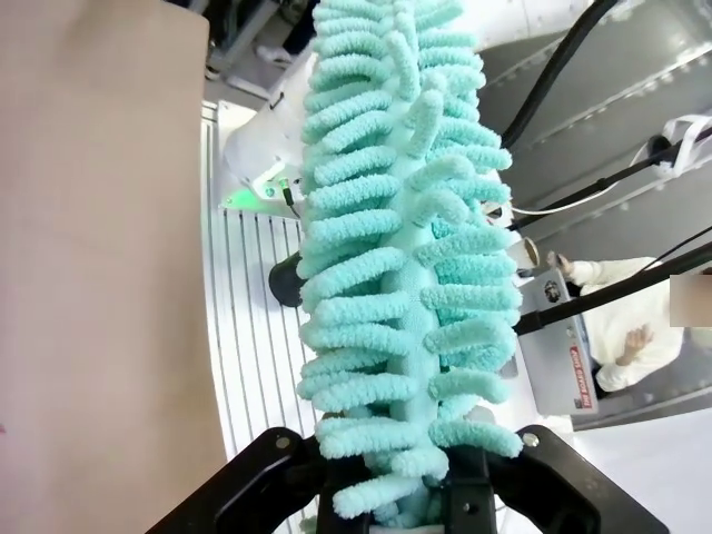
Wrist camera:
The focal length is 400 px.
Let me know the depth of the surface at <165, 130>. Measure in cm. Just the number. 46.2
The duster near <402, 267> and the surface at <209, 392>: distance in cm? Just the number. 35.4
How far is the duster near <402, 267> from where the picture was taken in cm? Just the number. 10.7
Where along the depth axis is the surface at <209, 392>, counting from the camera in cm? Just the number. 39.3
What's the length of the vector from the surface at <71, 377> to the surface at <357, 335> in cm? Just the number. 33.0
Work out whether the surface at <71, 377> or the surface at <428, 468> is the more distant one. surface at <71, 377>
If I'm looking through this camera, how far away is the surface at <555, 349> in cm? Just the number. 82.4
